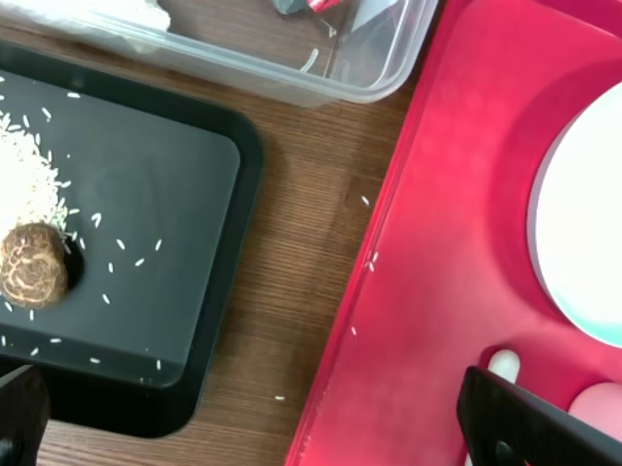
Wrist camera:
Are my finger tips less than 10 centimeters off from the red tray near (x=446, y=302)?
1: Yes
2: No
2
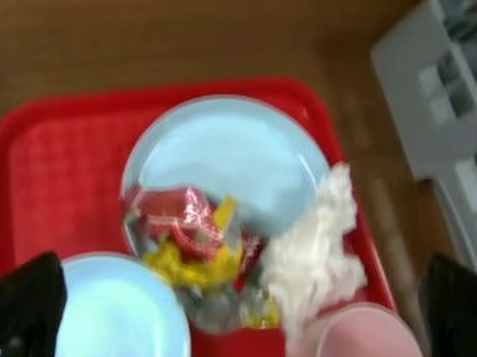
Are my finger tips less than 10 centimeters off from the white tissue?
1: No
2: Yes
1
